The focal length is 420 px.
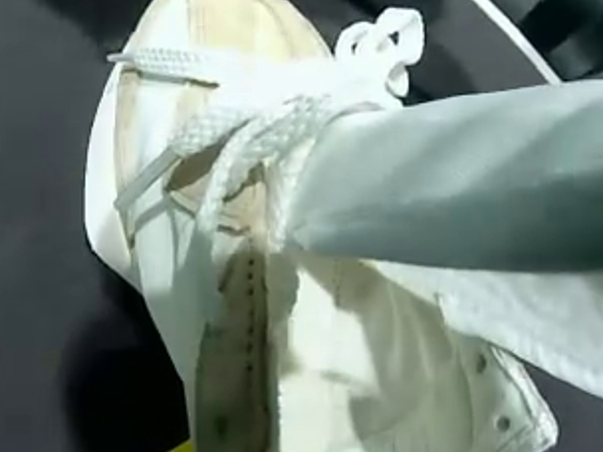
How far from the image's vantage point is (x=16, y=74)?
0.212 m

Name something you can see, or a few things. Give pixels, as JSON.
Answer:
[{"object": "shoe", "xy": [217, 66]}]

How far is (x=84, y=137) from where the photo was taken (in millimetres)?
216

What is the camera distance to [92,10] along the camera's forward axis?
0.780 ft

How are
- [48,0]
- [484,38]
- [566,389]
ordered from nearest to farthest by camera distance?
1. [48,0]
2. [566,389]
3. [484,38]

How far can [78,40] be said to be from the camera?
0.753 feet

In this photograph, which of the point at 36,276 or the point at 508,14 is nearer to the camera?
the point at 36,276

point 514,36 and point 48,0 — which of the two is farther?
point 514,36

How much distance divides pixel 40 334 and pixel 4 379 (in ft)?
0.112

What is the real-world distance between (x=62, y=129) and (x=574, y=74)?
77.3 cm

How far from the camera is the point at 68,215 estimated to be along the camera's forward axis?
0.203 m

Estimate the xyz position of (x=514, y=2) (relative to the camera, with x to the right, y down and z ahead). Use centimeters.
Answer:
(36.9, -38.5, 57.2)

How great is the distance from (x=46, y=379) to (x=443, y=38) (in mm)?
378

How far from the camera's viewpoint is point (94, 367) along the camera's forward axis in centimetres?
18.8

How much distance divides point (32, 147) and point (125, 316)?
0.115 m

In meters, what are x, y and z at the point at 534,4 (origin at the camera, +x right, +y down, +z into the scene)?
(0.382, -0.364, 0.531)

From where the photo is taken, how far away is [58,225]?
0.656ft

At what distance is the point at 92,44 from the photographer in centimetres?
23.1
